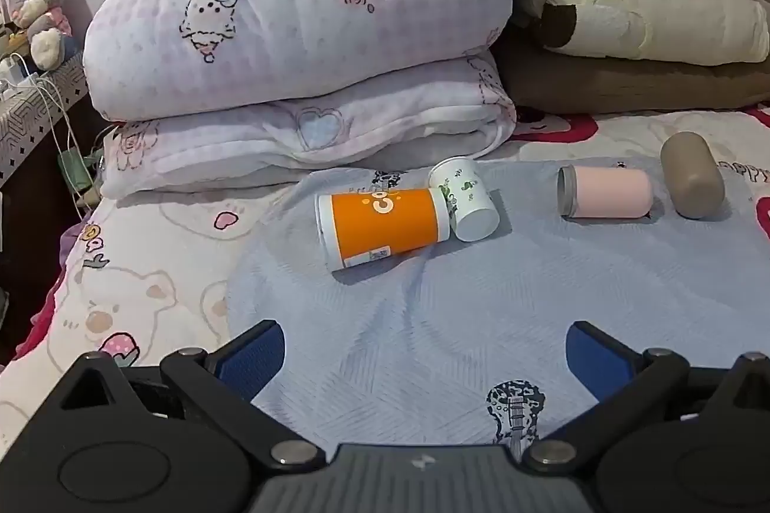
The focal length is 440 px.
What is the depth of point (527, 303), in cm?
42.6
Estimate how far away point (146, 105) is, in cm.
51.0
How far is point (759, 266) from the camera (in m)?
0.42
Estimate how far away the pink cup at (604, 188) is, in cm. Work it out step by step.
True size ≈ 6.0 cm
Edge pixels: (604, 167), (604, 219)
Size in the image = 219 - 167 = 52 px
Distance from the camera = focal length · true size / size in the image = 440 · 6.0 / 52 = 50.8 cm
